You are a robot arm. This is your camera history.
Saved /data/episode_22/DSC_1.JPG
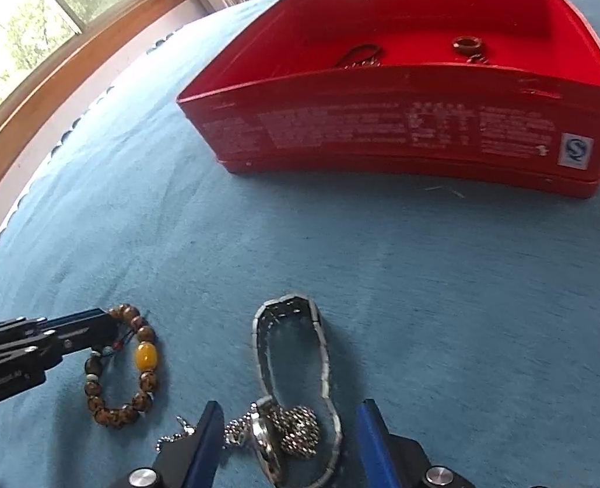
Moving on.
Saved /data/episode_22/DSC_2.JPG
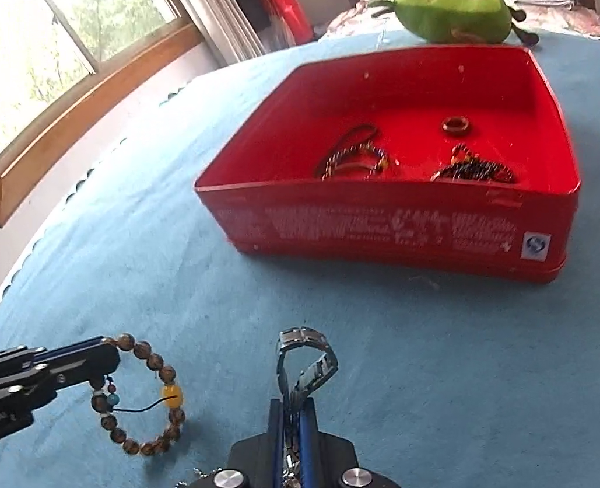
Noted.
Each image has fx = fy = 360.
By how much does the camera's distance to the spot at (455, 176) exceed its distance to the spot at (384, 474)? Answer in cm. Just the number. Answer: 10.2
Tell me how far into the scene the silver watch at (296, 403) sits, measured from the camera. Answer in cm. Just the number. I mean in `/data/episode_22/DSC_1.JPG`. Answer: 14.1
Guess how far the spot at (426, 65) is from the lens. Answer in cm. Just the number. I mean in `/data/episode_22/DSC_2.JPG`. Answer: 32.2
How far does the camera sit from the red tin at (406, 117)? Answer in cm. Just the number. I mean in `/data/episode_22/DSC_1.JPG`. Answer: 16.1
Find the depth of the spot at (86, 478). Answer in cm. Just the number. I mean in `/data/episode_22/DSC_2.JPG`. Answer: 19.2
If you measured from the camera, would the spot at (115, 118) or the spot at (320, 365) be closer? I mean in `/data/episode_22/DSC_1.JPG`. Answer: spot at (320, 365)
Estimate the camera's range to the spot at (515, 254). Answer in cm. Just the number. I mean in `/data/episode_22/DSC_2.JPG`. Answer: 17.5
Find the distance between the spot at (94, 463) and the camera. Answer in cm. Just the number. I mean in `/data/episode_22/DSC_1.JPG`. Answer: 15.7
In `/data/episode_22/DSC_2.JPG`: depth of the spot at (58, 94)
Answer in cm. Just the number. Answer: 124.3
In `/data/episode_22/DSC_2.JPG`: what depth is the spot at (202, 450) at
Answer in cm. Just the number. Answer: 18.3
